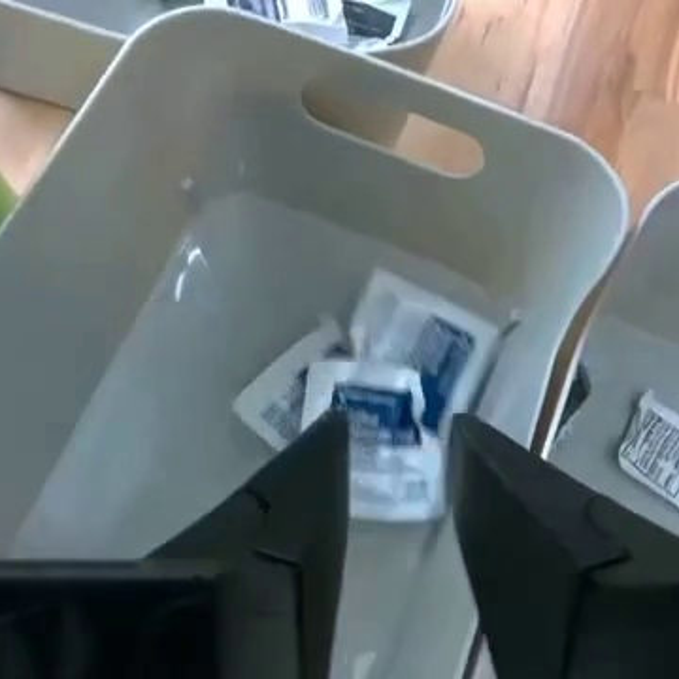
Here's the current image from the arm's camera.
What planar nudge makes the fingers point straight at the bin at column 202, row 229? -> 6.6cm to the left and 1.8cm up
Teleop check — nudging the hand 20cm forward, would it still be short of the bin at column 202, row 229? Return a boolean. -> False
If the end effector travels 19cm straight along where it's pointed, does it stop short of the blue-printed packet at column 366, row 389? Return a boolean. -> False
